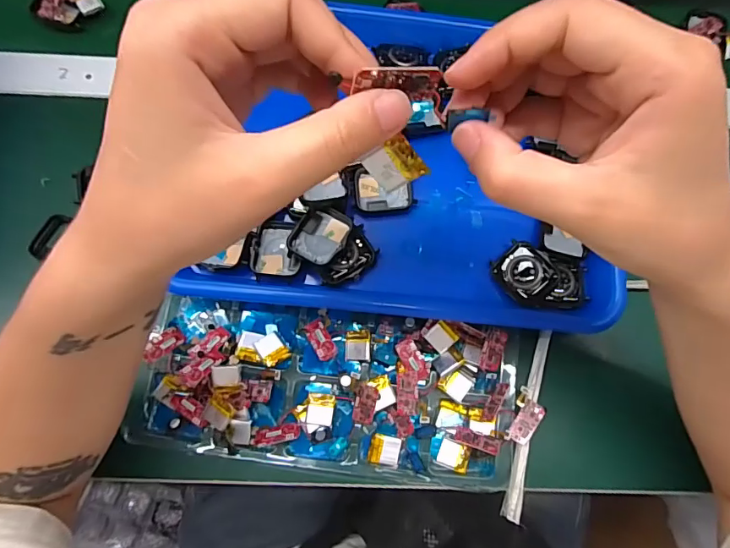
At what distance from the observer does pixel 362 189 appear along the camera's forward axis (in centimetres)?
35.2

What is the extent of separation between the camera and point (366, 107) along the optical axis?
0.14 m

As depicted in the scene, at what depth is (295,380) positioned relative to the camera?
1.083 feet

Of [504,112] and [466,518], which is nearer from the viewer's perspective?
[504,112]

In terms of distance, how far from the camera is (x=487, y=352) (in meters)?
0.32

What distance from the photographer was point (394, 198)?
0.35 meters

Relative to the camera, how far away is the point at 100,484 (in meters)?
0.80

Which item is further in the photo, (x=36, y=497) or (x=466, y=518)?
(x=466, y=518)

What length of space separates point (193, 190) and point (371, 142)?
55 millimetres

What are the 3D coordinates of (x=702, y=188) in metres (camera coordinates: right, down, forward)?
(0.109, -0.028, 0.147)

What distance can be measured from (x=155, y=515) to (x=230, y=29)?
2.809 ft

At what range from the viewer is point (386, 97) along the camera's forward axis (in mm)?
147

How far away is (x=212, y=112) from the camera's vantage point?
0.446 ft

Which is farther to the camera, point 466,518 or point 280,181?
point 466,518

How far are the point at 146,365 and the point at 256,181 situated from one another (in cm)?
23.8

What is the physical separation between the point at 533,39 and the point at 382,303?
225 mm

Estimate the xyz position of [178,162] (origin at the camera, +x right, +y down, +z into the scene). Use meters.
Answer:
(-0.052, -0.031, 0.135)

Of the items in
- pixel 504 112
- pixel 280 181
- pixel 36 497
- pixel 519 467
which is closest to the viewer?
pixel 280 181

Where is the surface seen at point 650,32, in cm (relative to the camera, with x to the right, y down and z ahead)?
(8.4, -7.1, 13.5)

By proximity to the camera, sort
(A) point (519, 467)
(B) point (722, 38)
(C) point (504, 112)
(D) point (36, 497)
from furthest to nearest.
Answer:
(B) point (722, 38) > (A) point (519, 467) > (D) point (36, 497) > (C) point (504, 112)

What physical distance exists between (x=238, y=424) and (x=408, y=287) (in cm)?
15.0

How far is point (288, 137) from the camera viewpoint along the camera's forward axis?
140 millimetres

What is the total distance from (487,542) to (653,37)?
39.9cm
